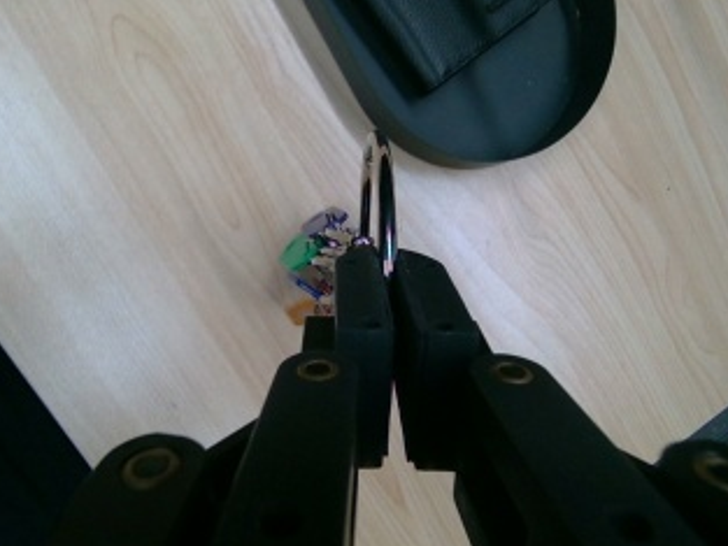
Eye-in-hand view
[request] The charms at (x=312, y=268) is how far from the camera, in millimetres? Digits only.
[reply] 278
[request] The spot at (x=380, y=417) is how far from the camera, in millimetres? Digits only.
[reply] 82
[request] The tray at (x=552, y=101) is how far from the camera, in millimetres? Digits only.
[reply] 313
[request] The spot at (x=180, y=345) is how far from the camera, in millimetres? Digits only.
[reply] 273
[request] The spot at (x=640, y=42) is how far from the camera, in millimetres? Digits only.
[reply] 328
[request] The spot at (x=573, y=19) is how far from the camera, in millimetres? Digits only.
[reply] 312
